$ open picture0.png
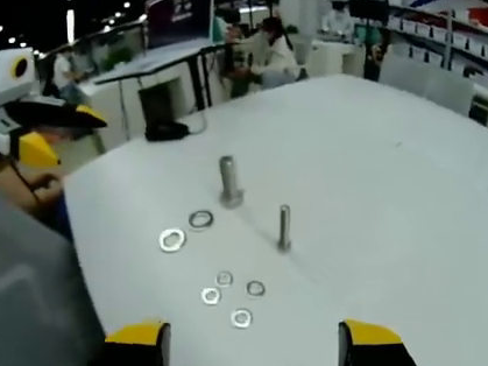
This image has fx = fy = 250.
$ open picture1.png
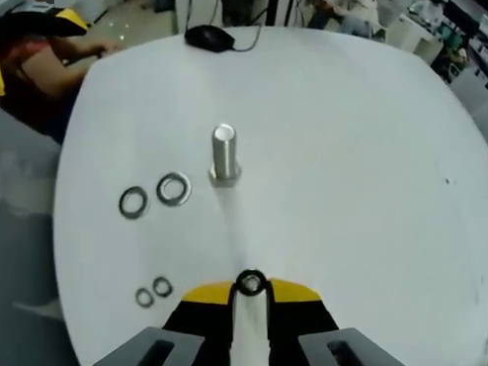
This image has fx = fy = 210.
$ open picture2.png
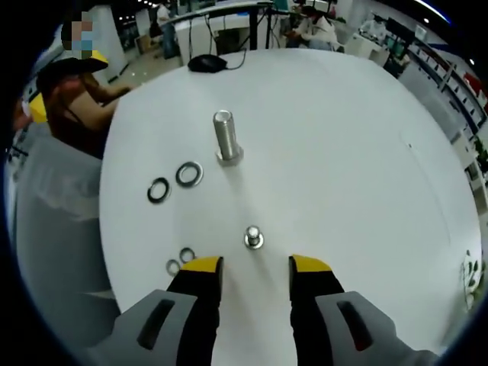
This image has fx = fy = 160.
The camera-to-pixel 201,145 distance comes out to 8.2 inches.
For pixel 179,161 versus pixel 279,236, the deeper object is pixel 179,161.
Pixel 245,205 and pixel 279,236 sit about 1.9 inches from each other.
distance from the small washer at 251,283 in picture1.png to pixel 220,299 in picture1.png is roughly 1.9 inches
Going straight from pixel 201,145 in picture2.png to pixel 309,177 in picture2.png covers 5.7 inches.
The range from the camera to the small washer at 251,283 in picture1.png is 5.0 inches.
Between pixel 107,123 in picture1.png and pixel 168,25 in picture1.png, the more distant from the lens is pixel 168,25 in picture1.png.
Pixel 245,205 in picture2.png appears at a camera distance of 6.8 inches.
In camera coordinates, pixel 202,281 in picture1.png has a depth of 6.6 inches.
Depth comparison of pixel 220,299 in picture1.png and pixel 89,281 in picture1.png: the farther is pixel 89,281 in picture1.png.
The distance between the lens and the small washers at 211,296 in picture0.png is 8.8 inches.
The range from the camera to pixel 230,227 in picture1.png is 7.5 inches.
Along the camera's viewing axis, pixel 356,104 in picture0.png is 26.3 inches out.
